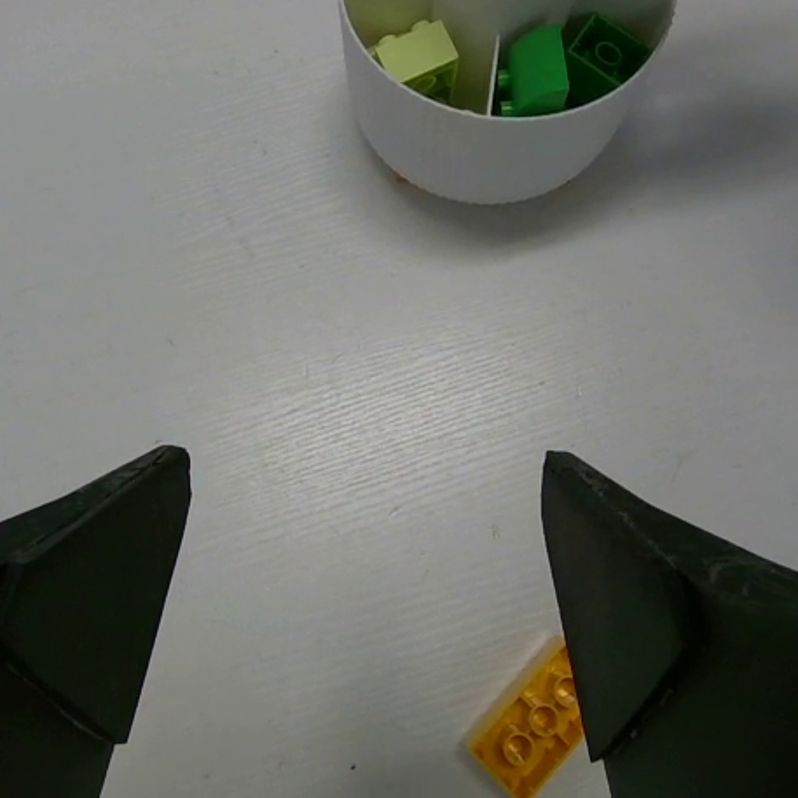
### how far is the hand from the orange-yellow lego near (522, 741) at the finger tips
About 20.7 cm straight-line.

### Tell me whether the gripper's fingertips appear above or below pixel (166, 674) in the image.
The gripper's fingertips appear above pixel (166, 674) in the image.

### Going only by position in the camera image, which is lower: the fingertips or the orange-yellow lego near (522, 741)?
In the camera image, the orange-yellow lego near (522, 741) appears lower than the fingertips.

